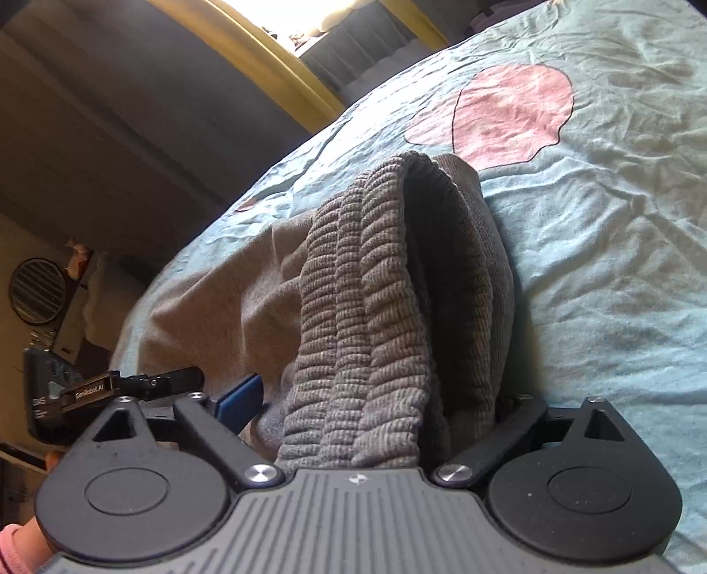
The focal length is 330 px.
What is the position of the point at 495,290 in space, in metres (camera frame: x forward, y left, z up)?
(0.106, -0.049, -0.001)

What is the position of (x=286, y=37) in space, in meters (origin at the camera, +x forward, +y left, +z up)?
(0.869, 0.230, 0.854)

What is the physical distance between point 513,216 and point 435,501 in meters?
0.150

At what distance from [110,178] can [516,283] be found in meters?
1.543

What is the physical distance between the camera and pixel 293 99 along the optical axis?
967mm

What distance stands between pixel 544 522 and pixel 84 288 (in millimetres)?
1978

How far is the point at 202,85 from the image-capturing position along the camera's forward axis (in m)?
0.881

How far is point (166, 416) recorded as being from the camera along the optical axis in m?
0.078

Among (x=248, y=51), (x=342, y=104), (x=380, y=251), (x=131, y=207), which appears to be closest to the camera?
(x=380, y=251)

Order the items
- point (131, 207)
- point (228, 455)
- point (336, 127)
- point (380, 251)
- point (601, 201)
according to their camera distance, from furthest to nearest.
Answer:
point (131, 207) > point (336, 127) > point (601, 201) > point (380, 251) > point (228, 455)

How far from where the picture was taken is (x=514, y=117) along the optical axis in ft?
0.599

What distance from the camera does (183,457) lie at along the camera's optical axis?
0.055 metres

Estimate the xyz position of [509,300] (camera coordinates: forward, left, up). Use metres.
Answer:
(0.114, -0.058, -0.005)

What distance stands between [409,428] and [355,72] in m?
1.176

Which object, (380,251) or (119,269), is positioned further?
(119,269)

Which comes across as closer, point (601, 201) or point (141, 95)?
point (601, 201)

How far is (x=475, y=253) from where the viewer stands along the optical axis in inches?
3.97

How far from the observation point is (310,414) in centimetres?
8.7

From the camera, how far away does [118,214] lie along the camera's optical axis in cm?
125.3

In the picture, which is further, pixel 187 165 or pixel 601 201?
pixel 187 165

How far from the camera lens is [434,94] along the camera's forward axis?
0.259 m

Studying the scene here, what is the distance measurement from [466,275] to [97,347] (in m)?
1.801

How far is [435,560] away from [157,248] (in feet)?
5.723
